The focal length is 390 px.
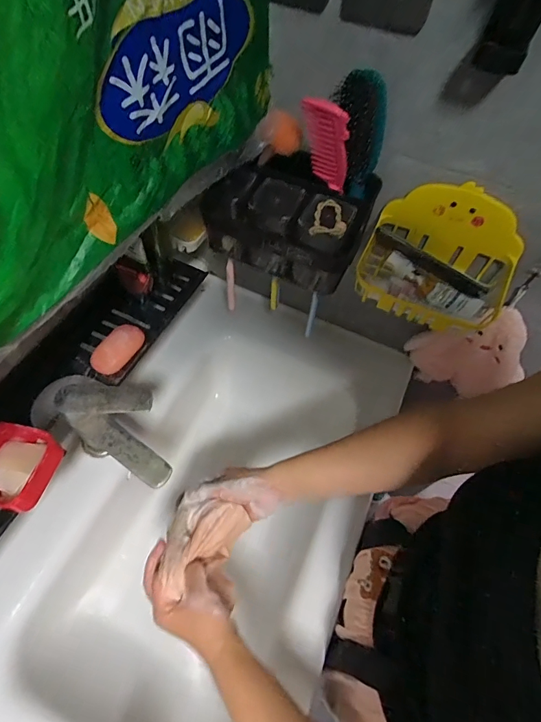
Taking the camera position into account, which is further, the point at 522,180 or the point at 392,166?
the point at 392,166

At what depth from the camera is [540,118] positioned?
0.405 metres

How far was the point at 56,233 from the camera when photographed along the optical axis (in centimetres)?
28.0

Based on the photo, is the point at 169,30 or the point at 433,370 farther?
the point at 433,370

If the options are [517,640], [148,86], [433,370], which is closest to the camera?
[148,86]

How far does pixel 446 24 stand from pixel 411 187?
0.625ft

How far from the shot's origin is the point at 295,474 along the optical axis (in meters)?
0.478

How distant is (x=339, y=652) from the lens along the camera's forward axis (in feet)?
1.557

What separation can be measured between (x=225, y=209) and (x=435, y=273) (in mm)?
299

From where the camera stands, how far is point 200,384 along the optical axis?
79.4 cm

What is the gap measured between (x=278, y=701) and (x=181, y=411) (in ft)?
1.669

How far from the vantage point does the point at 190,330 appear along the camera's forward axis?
2.505 ft

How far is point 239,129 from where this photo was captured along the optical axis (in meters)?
0.392

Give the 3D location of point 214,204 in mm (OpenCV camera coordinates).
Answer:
(-77, -212, 517)

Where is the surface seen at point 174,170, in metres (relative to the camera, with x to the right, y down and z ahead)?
(-0.091, -0.179, 0.357)

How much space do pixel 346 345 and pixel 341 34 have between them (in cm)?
49.4

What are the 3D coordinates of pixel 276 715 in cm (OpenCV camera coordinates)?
(0.5, 32.2, 36.1)

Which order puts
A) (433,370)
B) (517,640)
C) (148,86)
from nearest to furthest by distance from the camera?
1. (148,86)
2. (517,640)
3. (433,370)

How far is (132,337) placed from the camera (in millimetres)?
549

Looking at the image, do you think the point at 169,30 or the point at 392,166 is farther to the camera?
the point at 392,166

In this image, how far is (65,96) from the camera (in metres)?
0.227

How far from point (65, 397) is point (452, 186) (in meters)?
0.556

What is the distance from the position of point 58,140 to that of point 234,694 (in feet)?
1.584
